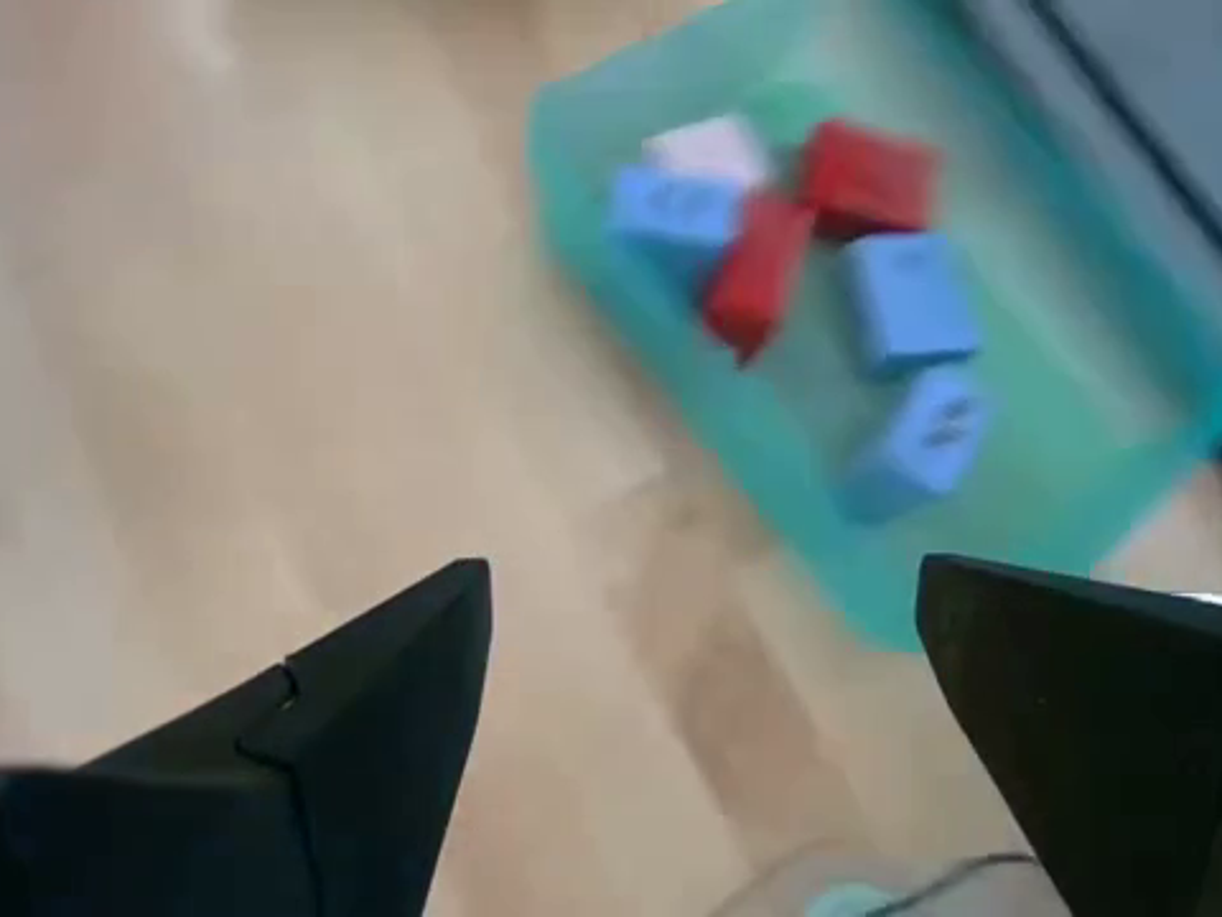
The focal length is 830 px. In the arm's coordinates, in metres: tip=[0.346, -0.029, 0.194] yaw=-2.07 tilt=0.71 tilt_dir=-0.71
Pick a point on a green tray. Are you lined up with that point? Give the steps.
Green tray: pixel (1024, 497)
Where the gripper would land if lowered vertically: (567, 684)
Offset right in the image ≈ 0.198 m
Offset up in the image ≈ 0.080 m
Image right, in the arm's axes = (cos(yaw), sin(yaw)) = (cos(-2.07), sin(-2.07)) = (-0.479, -0.878)
Image up, in the arm's axes = (-sin(yaw), cos(yaw)) = (0.878, -0.479)
Move = offset right × image right + offset up × image up = 0.198 × (-0.479, -0.878) + 0.080 × (0.878, -0.479) = (-0.025, -0.212) m
New position = tip + move = (0.346, -0.029) + (-0.025, -0.212) = (0.321, -0.241) m
Length of the move = √((-0.025)² + (-0.212)²) = 0.213 m
Lined up (within 0.02 m)? 0.213 ≥ 0.02, so no
